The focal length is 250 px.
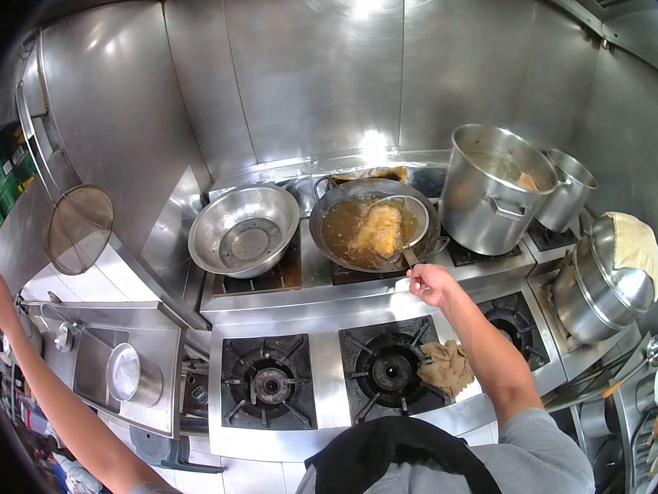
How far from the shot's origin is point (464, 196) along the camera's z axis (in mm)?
676

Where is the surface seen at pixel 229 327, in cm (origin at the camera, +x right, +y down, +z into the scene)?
(-38.2, 30.2, 87.6)

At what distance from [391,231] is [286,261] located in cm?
36.0

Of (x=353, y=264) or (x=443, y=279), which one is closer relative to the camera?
(x=443, y=279)

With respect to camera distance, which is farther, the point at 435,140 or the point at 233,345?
the point at 435,140

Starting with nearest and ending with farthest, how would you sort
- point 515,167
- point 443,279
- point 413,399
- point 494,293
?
point 443,279 < point 413,399 < point 515,167 < point 494,293

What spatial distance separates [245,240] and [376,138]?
609 millimetres

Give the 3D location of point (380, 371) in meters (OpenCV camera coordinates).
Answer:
(0.157, 0.398, 0.728)

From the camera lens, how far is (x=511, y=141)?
628 millimetres

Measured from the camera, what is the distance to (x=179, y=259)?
2.295 ft

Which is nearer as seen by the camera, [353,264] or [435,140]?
[353,264]

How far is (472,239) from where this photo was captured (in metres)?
0.746

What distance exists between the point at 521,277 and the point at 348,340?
0.731m

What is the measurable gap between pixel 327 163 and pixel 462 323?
74.3 centimetres

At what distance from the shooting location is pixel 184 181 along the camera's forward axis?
75.3 cm

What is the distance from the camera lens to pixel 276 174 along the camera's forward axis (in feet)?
3.012

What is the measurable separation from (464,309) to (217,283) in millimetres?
711

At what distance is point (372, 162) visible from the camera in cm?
90.1

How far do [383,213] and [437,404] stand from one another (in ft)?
2.056

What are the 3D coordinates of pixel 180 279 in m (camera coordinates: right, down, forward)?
(-0.467, 0.100, 0.686)

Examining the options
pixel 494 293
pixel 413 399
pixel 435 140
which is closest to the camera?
pixel 413 399

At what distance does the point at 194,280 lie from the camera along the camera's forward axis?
76.5cm

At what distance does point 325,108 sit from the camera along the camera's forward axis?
866 millimetres
